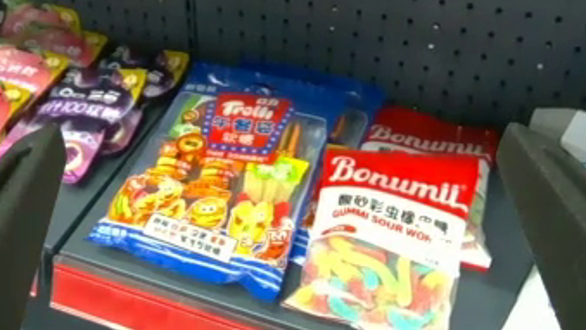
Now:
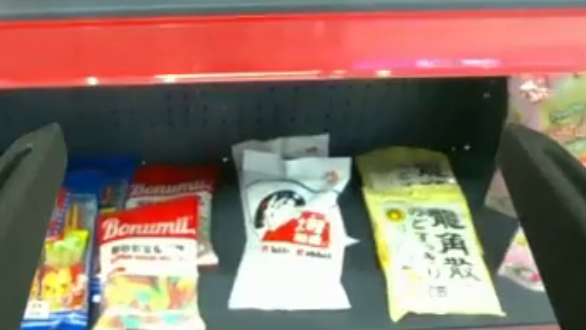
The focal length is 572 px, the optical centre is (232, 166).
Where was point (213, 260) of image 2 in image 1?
[483, 260]
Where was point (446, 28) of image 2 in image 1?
out of view
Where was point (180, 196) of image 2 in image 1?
[448, 156]
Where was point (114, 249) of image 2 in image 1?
[344, 198]
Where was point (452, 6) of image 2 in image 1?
out of view
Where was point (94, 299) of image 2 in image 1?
[296, 260]
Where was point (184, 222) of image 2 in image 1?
[453, 191]
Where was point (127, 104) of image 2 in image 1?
[404, 8]
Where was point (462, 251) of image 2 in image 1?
out of view
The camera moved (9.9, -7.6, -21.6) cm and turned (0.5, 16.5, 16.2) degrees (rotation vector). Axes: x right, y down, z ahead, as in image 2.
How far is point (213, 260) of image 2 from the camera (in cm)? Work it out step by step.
In image 1: (483, 260)
Lens distortion: small
With the camera's turn undone = (483, 260) rotated by (-0.5, -16.5, -16.2) degrees = (321, 211)
Shift in x = 321 - 213 = 108 px
Pixels from centre = 321 - 232 = 89 px
Depth = (focal length · move right - pixels from centre · move ahead) / shift = (572 · 9.9 - 89 · (-21.6)) / 108 = (5662.8 - (-1922.4)) / 108 = 7585.2 / 108 = 70.2 cm
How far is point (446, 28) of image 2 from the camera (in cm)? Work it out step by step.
In image 1: out of view, so can't triangulate
Estimated depth ≈ 34.2 cm
